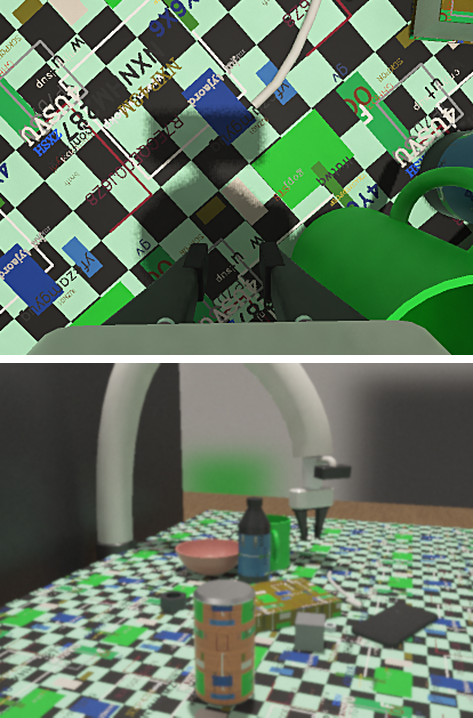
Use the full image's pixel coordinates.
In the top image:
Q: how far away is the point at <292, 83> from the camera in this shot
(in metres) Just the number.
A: 0.175
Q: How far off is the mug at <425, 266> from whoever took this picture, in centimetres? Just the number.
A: 10.1
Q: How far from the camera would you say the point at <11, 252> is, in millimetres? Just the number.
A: 185
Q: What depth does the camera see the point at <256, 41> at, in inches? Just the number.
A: 6.7
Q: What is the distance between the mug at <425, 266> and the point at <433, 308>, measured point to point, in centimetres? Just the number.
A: 9.8
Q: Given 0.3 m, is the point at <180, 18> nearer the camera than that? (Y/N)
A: Y
